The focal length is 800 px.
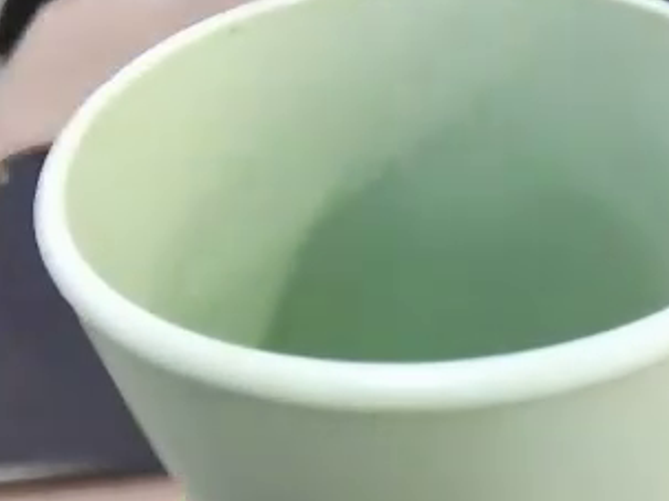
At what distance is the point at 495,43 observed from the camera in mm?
113

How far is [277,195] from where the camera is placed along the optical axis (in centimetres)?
12.0

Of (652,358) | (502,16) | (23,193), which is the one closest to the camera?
(652,358)

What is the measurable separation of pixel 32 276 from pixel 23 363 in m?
0.084

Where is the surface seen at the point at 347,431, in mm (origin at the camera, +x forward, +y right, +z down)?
(57, 1, 13)

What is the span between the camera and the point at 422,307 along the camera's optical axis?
0.454 ft

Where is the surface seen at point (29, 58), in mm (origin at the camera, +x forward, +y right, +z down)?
(837, -343, -214)

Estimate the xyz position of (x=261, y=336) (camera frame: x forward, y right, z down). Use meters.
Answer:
(0.127, -0.012, 0.014)

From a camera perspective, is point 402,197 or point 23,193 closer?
point 402,197

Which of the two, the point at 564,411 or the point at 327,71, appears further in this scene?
the point at 327,71

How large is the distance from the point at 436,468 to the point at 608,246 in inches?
2.77

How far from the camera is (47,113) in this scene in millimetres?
726

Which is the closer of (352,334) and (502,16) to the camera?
(502,16)

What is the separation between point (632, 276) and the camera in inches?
4.55

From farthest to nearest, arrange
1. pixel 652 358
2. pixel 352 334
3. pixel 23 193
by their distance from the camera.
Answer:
pixel 23 193 → pixel 352 334 → pixel 652 358

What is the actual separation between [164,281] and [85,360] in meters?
0.388

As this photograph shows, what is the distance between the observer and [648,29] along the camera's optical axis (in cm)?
9.7

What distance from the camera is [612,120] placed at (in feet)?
0.355

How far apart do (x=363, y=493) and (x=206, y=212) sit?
0.058 m

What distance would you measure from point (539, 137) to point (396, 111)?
22 mm

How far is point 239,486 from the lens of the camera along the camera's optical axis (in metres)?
0.071

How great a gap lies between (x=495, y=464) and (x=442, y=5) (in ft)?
0.244

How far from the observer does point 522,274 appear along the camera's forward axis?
13.1 cm
